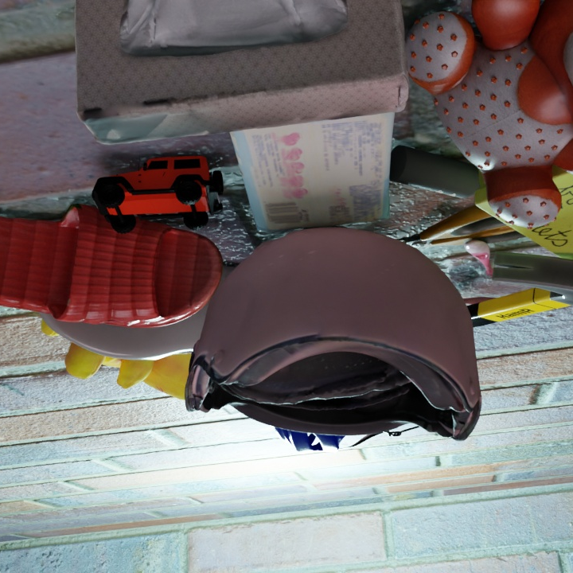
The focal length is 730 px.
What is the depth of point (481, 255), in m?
0.746
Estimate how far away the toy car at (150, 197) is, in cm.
58.4
